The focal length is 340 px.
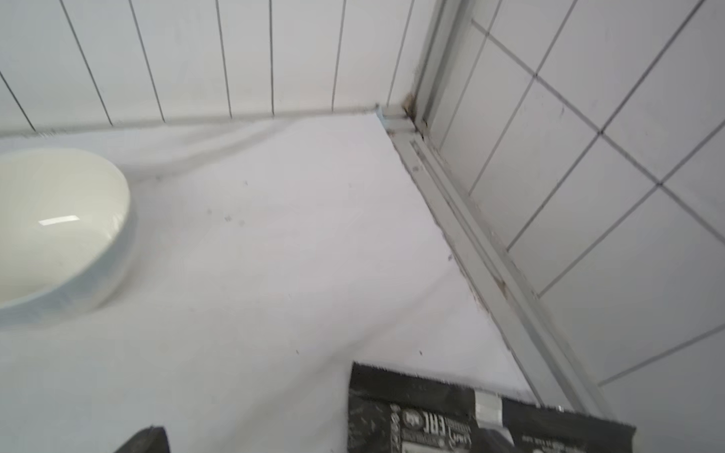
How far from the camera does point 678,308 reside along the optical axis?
0.250 m

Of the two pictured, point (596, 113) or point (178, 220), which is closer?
point (178, 220)

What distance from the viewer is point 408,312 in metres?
0.248

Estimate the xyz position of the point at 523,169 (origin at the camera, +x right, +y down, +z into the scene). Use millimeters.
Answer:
(153, -49, 352)

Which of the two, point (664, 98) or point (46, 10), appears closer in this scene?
point (664, 98)

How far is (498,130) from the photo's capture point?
37.4 centimetres

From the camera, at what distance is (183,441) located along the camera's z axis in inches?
6.50

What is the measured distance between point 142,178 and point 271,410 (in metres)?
0.220

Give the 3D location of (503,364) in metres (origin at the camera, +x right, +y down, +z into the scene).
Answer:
(0.096, 0.090, 0.239)

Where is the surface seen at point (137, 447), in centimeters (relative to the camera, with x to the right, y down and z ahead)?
(-5.5, 5.0, 7.2)

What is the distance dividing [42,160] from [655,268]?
1.413 ft

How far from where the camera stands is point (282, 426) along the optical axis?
0.593 ft

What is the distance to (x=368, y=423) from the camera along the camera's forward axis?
183 millimetres

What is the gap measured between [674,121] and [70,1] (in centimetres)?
47.3

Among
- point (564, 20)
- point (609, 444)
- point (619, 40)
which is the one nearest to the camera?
point (609, 444)

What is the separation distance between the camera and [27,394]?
161 millimetres

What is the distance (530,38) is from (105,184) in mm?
366

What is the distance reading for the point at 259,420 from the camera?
0.591ft

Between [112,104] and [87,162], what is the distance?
177mm

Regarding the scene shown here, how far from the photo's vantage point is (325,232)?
0.280 metres

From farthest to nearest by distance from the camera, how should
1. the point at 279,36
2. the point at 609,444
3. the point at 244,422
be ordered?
the point at 279,36 → the point at 609,444 → the point at 244,422

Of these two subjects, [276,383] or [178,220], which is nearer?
[276,383]

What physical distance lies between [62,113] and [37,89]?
0.027 meters
